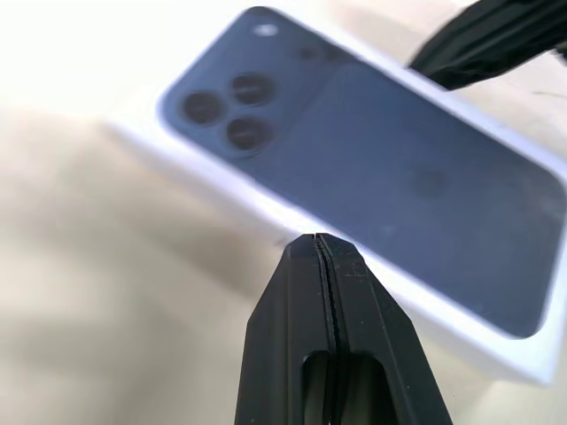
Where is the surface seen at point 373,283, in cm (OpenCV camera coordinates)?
(1.8, 1.4, 7.1)

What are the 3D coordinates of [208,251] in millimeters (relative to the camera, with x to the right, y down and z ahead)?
(-26, 13, 122)

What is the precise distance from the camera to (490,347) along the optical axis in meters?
0.099

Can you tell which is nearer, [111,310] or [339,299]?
[339,299]

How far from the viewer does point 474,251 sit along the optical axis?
0.362 ft

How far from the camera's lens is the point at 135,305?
0.112 metres

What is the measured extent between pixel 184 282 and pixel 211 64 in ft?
0.250

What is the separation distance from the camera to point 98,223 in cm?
12.0

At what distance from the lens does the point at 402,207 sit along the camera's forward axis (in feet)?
0.368

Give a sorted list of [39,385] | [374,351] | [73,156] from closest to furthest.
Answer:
1. [374,351]
2. [39,385]
3. [73,156]

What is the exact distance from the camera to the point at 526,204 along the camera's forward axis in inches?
4.89

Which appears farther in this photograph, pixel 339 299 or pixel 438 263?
pixel 438 263

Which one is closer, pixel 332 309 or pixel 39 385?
pixel 332 309

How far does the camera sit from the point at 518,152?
0.437 feet

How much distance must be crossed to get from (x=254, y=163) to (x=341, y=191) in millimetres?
29

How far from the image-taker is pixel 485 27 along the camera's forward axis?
0.453 feet

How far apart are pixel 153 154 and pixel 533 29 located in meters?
0.148

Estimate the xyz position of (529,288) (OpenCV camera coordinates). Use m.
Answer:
(0.077, 0.023, 0.109)

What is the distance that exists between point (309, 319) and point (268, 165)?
60 mm

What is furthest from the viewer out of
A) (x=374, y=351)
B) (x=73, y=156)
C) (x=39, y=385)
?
(x=73, y=156)

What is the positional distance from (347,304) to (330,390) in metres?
0.015

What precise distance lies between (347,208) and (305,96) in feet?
0.145

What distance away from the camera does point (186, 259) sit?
0.120m
